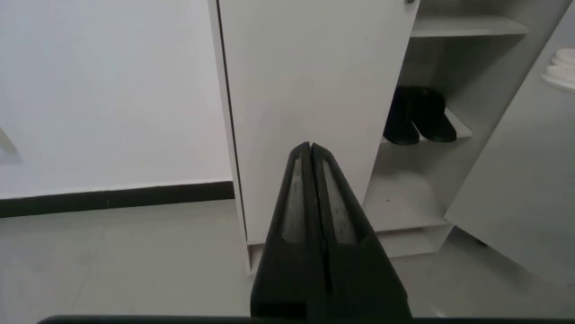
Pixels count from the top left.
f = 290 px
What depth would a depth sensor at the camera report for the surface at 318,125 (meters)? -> Estimated at 0.434 m.
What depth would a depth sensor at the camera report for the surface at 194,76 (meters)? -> Estimated at 0.636 m.
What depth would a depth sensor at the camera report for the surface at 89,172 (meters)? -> Estimated at 0.756 m.
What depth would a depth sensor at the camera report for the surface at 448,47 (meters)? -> Estimated at 0.645 m.
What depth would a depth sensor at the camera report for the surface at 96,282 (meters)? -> Estimated at 0.696 m.
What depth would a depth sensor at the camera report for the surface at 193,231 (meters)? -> Estimated at 0.791 m.
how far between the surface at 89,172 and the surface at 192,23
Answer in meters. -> About 0.477 m apart.
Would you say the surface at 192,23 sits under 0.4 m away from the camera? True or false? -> False
